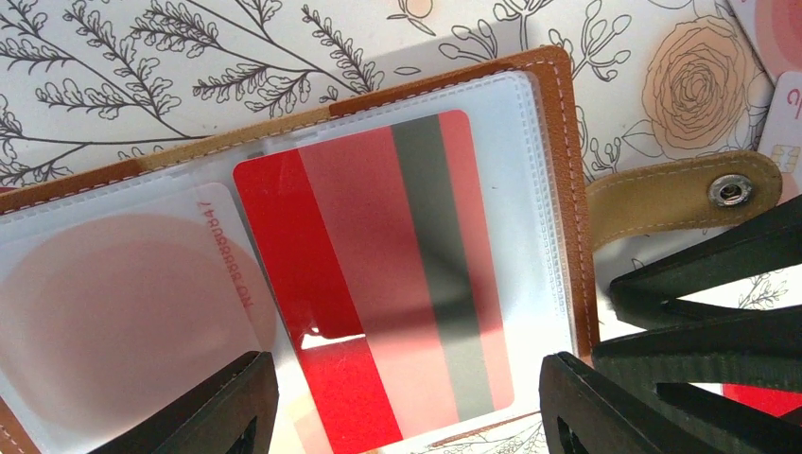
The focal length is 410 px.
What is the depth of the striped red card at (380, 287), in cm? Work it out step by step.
Actual size ~ 5.3 cm
Edge pixels: (280, 312), (492, 260)
Size in pixels = sqrt((492 - 280)**2 + (312 - 260)**2) = 218 px
Distance from the camera = focal length * actual size / size in pixels = 410 * 5.3 / 218 = 10.0 cm
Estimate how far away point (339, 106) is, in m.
0.094
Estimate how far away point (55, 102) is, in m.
0.088
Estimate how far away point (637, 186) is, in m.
0.120
